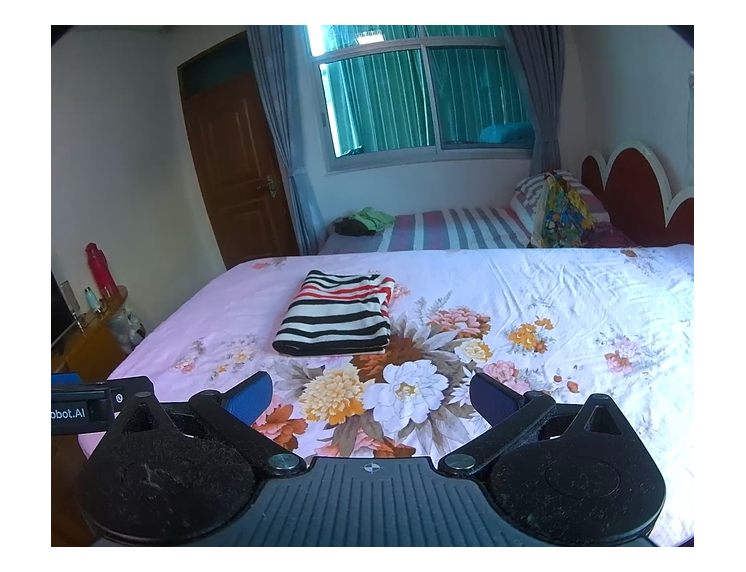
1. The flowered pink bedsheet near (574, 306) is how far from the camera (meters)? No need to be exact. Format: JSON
{"value_m": 0.5}
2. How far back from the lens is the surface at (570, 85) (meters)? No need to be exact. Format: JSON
{"value_m": 1.4}
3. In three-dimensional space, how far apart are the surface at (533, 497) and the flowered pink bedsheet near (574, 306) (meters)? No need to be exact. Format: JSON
{"value_m": 0.6}
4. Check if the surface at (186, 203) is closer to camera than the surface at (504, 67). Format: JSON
{"value": false}
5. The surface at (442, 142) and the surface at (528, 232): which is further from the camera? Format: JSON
{"value": "surface at (442, 142)"}
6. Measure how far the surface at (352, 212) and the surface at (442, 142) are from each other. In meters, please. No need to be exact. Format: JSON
{"value_m": 0.9}
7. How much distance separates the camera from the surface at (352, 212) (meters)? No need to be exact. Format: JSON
{"value_m": 2.2}
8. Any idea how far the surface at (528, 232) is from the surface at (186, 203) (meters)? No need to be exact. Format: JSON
{"value_m": 2.7}
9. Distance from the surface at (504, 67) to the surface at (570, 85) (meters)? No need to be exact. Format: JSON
{"value_m": 0.5}
